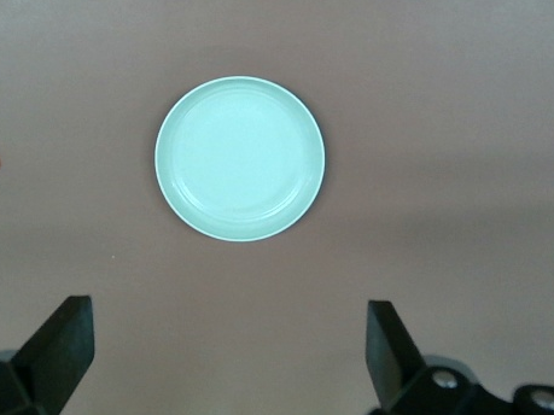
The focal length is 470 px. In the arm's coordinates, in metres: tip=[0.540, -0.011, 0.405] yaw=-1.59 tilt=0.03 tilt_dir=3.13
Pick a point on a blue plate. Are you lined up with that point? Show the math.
Blue plate: pixel (239, 150)
Going straight down, the gripper lands at: (252, 140)
Error right in the image: about -0.017 m
Error up in the image: about -0.012 m
Image right, in the arm's axes = (cos(yaw), sin(yaw)) = (cos(-1.59), sin(-1.59)) = (-0.019, -1.000)
Image up, in the arm's axes = (-sin(yaw), cos(yaw)) = (1.000, -0.019)
Move = error right * image right + error up * image up = -0.017 * (-0.019, -1.000) + (-0.012) * (1.000, -0.019) = (-0.012, 0.017) m
Goal = tip + move = (0.540, -0.011) + (-0.012, 0.017) = (0.528, 0.006) m
Length of the move = sqrt((-0.012)^2 + 0.017^2) = 0.021 m
Lined up (within 0.02 m)? 0.021 >= 0.02, so no
